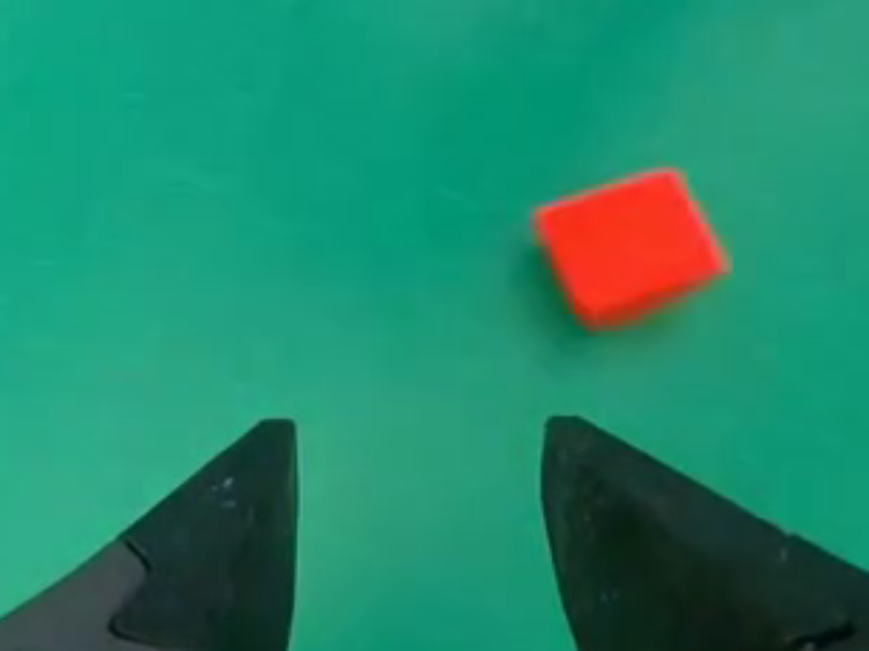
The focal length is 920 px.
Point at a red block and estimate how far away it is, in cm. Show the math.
Location: (629, 244)
Edges: (558, 278), (698, 208)
Apparent size = √((698 − 558)² + (278 − 208)²) = 157 px
True size ≈ 4.1 cm
Distance = focal length × true size ÷ apparent size = 920 × 4.1 ÷ 157 = 24.0 cm
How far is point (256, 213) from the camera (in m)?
0.26
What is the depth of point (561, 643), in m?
0.21
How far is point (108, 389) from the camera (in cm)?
23.6
